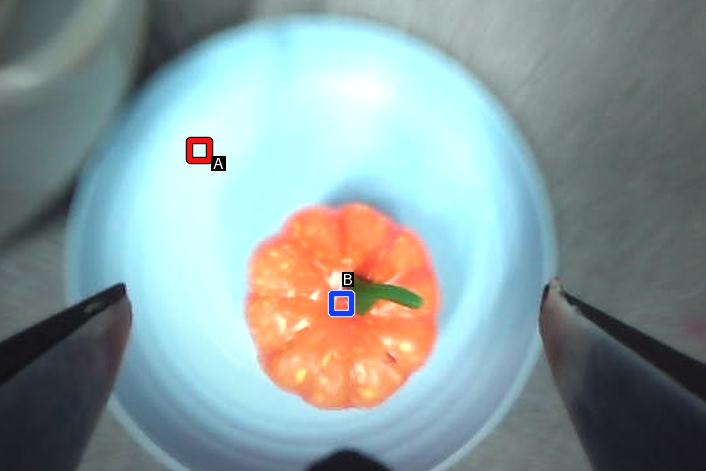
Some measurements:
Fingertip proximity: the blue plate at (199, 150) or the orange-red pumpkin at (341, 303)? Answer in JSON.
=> {"answer": "orange-red pumpkin"}
